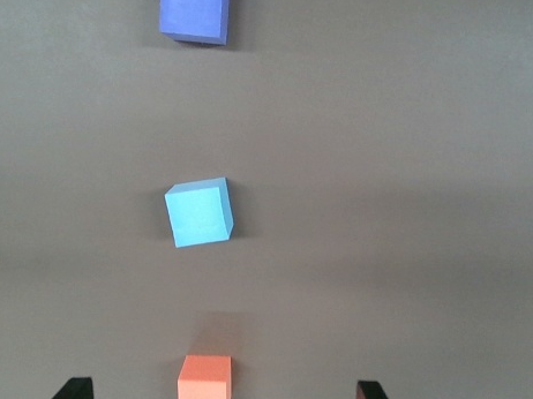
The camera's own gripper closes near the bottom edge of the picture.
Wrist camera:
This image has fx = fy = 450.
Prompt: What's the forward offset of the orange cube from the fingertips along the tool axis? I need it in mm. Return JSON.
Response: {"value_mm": 366}

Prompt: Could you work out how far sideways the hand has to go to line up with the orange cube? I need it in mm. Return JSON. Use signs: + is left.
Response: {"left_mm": 53}

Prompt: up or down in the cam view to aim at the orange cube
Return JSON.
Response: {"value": "down"}

